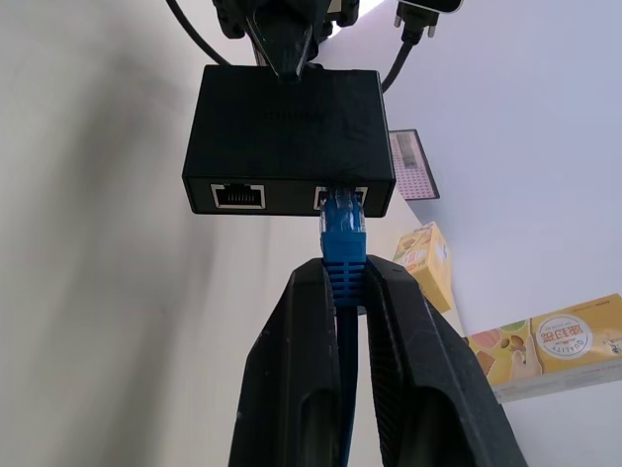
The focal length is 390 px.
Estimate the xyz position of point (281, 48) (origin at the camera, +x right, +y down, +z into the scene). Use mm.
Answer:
(-9, -56, 117)

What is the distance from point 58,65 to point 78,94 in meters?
0.02

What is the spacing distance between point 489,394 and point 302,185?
76 mm

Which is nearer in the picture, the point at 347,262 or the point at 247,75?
the point at 347,262

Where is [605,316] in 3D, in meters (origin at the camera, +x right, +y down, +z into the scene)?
(0.334, 0.094, 0.442)

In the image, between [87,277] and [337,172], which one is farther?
[87,277]

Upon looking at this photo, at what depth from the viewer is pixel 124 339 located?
0.17 m

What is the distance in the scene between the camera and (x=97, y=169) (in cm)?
19.2

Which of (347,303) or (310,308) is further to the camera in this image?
(347,303)

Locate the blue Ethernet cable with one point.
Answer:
(344, 232)

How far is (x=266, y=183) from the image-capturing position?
118mm

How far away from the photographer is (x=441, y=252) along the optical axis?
58.8cm

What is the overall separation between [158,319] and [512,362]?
1.421 ft

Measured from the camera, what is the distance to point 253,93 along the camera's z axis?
134 mm

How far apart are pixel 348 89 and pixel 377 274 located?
0.08 m

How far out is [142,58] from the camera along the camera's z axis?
0.867ft

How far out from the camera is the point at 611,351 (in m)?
0.41

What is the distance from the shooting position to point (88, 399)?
143mm
